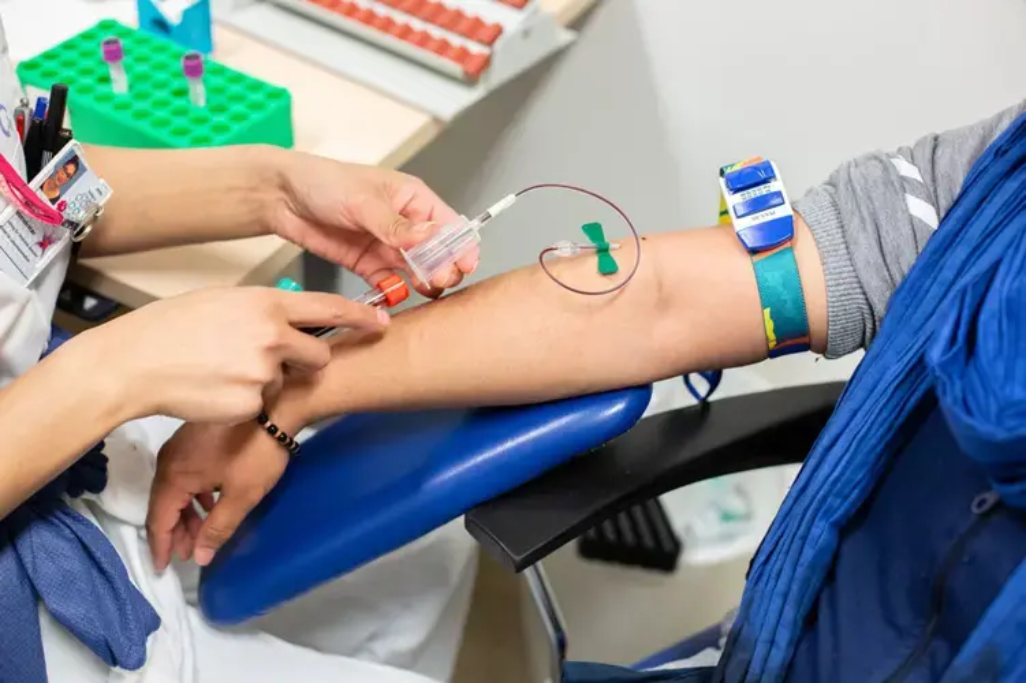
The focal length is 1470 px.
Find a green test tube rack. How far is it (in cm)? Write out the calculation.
Location: (157, 94)
Edge pixels: (18, 64), (291, 124)
Span in pixels = sqrt((291 - 18)^2 + (124 - 64)^2) = 280 px
Real span: about 20.3 cm
Distance from the camera = focal length * real span / span in pixels = 1470 * 20.3 / 280 = 106.6 cm
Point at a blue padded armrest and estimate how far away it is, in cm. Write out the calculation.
Location: (396, 489)
Edge pixels: (200, 583), (650, 387)
Span in pixels = sqrt((650 - 200)^2 + (583 - 387)^2) = 491 px
Real span: about 30.1 cm
Distance from the camera = focal length * real span / span in pixels = 1470 * 30.1 / 491 = 90.1 cm
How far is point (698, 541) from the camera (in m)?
1.393
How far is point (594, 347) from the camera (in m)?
0.917
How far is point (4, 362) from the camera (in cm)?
88.2
